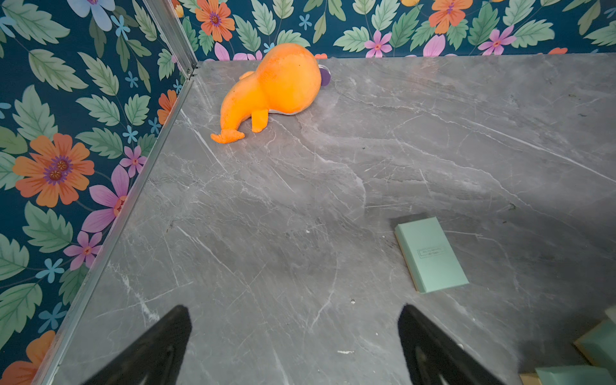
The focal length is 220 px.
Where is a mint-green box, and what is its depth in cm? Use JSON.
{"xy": [433, 263], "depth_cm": 26.1}
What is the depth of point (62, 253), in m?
0.331
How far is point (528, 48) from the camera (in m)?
0.448
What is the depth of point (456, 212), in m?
0.314
